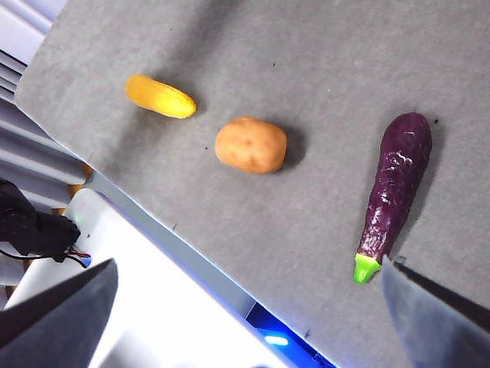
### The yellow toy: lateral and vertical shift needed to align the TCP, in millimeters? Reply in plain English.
The lateral and vertical move bringing the gripper in line with the yellow toy is 129 mm to the left and 6 mm up.

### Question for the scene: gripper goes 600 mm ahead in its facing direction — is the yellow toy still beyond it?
nope

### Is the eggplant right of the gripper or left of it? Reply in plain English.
With the gripper as reference, the eggplant sits to the right.

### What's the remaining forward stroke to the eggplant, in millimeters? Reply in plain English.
The forward offset of the eggplant from the gripper's fingertips along the gripper's pointing direction is 211 mm.

